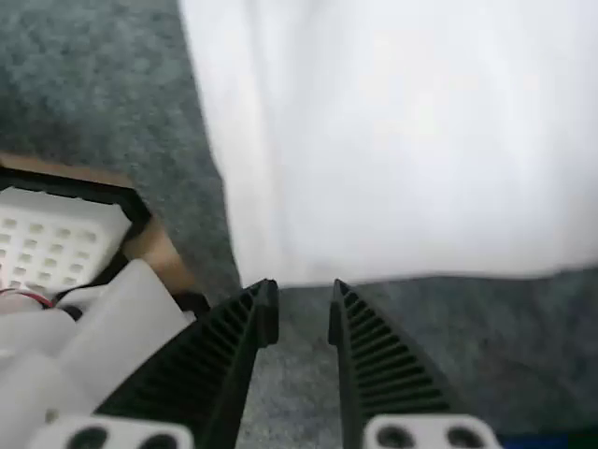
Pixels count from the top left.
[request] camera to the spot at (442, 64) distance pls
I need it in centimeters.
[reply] approximately 12.5 centimeters
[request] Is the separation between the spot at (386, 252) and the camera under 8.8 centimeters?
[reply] no
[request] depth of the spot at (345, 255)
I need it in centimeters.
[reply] approximately 16.1 centimeters
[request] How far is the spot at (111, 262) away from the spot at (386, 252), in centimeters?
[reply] approximately 11.2 centimeters
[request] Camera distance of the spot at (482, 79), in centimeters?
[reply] approximately 12.5 centimeters
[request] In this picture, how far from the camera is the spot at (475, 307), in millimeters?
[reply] approximately 163 millimeters
